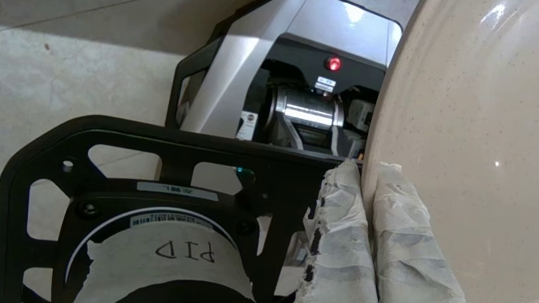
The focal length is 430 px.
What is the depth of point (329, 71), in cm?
89.4
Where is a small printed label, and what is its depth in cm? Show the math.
Pixel: (144, 219)
Endpoints: (130, 219), (205, 221)
Size in the image = √((205 - 130)² + (221 - 219)²) = 75 px
Actual size ≈ 3.4 cm
Distance from the camera = focal length · actual size / size in the image = 430 · 3.4 / 75 = 19.5 cm
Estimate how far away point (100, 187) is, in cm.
20.8
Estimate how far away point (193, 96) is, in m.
0.858
